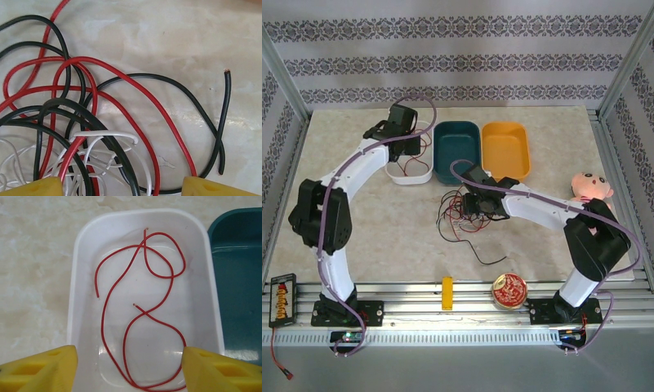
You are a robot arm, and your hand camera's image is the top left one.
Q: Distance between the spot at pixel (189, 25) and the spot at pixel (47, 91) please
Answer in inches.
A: About 4.3 in.
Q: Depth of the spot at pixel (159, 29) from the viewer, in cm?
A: About 15.3 cm.
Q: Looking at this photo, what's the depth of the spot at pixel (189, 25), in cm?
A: About 15.2 cm.
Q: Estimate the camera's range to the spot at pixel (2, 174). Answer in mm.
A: About 155 mm.
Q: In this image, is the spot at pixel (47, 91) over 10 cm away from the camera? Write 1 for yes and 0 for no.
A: 1
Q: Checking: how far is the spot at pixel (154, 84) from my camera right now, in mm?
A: About 153 mm.
